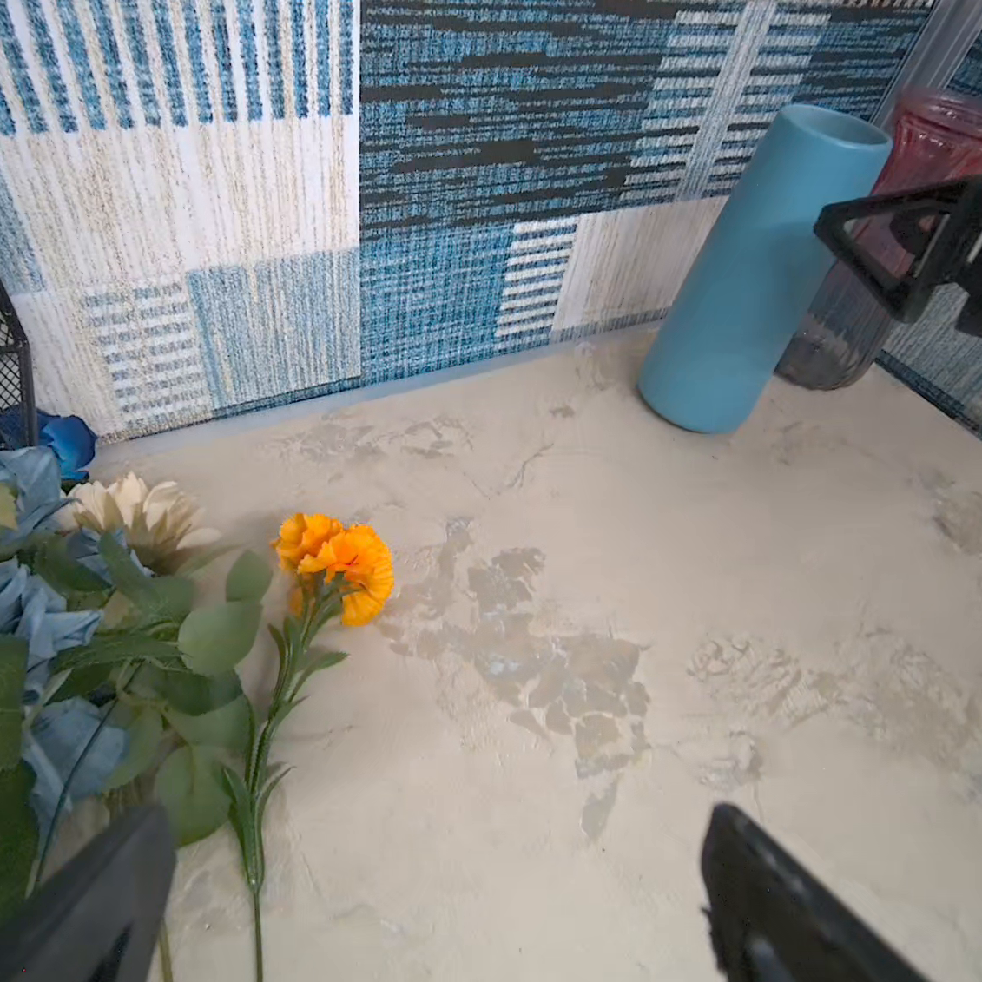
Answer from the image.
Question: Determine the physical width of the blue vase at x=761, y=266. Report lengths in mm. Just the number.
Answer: 87

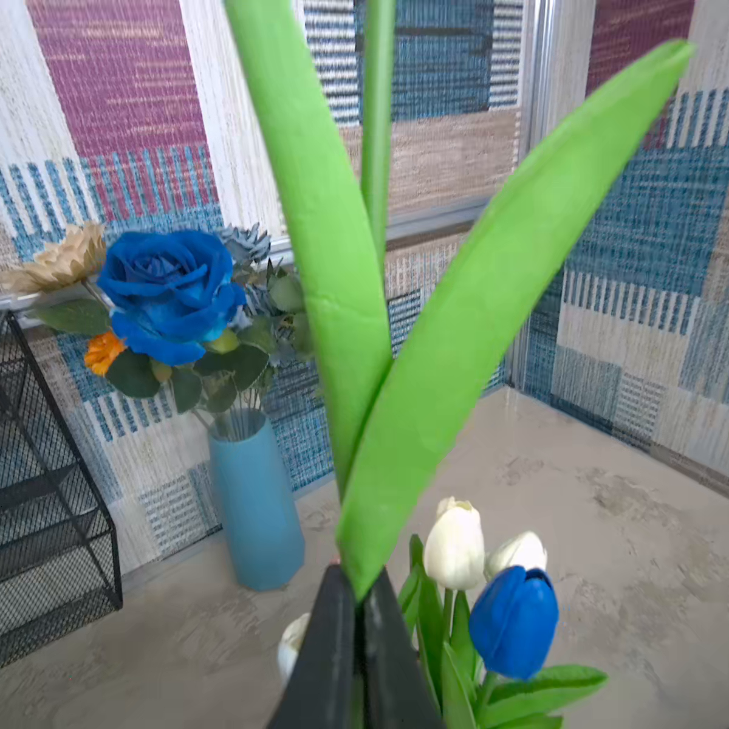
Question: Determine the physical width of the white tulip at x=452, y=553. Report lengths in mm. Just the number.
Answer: 30

